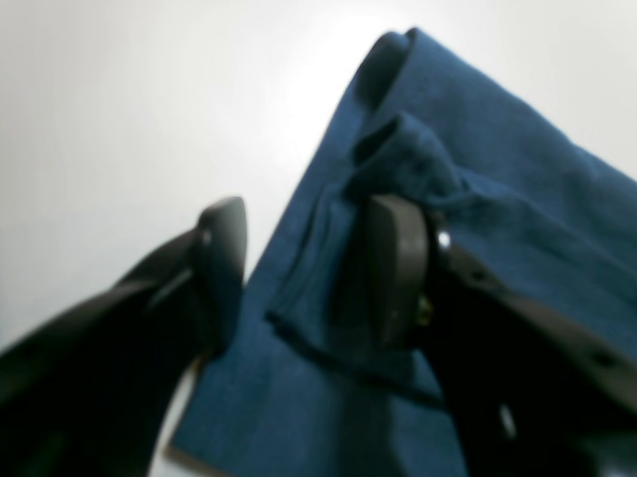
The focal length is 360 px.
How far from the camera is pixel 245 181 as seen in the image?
0.125 meters

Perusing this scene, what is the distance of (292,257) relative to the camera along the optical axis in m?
0.117

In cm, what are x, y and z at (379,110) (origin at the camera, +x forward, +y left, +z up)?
(12.8, -2.1, 4.5)

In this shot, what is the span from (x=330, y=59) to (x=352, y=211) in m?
0.061

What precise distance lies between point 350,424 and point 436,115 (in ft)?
0.357

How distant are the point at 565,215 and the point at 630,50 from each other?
0.294 ft

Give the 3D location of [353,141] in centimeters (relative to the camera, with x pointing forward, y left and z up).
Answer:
(12.7, -1.2, 3.4)

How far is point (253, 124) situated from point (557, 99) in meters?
0.125

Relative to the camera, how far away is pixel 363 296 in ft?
0.377

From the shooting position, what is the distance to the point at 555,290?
0.435 feet

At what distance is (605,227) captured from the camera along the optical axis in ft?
0.455

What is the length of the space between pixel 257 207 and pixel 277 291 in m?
0.030

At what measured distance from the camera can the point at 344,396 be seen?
110 mm

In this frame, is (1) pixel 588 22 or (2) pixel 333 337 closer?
(2) pixel 333 337

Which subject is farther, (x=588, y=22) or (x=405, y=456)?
(x=588, y=22)

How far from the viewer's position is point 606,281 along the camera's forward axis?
0.135m

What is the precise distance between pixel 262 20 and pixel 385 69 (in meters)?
0.049

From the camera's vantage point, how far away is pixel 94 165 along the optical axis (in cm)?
11.9

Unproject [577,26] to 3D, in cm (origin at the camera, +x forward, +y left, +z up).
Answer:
(15.7, -11.2, 9.2)

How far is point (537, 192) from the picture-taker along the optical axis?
5.38 inches
